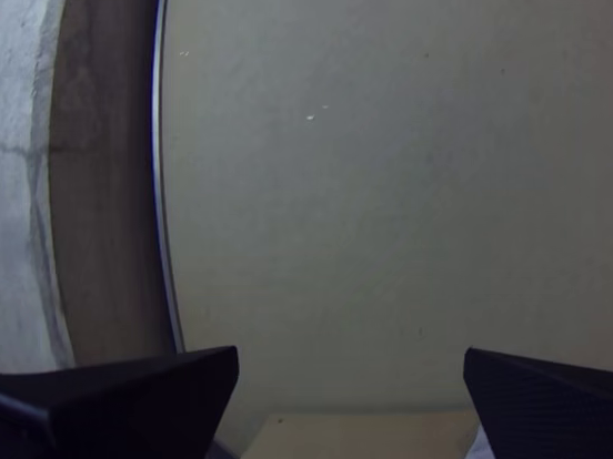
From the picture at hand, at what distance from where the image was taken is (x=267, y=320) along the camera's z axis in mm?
611

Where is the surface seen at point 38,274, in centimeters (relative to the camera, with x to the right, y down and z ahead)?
(-39.4, 5.5, 45.7)

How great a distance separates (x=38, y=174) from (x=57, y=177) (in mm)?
32

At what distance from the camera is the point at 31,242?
45.5 centimetres

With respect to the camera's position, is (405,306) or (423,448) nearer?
(423,448)

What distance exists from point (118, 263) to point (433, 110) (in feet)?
1.82

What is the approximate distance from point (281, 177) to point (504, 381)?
0.54m

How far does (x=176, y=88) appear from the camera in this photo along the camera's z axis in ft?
2.07

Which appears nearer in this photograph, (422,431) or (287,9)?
(422,431)

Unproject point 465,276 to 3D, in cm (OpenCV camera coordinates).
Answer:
(23.3, 6.8, 52.7)

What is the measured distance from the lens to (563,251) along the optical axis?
0.48 m

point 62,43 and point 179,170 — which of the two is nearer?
point 62,43

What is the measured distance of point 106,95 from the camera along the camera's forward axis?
56.8 centimetres

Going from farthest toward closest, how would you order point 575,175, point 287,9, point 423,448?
point 287,9
point 575,175
point 423,448

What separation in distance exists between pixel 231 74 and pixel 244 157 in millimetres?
150

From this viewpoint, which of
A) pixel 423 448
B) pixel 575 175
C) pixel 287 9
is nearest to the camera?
pixel 423 448

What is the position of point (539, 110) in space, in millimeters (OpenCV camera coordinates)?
(343, -189, 484)

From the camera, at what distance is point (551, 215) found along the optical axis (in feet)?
1.60

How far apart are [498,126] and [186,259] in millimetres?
547

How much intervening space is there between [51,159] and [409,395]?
0.66m

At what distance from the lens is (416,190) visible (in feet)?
1.77

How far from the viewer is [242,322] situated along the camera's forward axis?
0.62m

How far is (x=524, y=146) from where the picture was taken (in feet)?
1.62
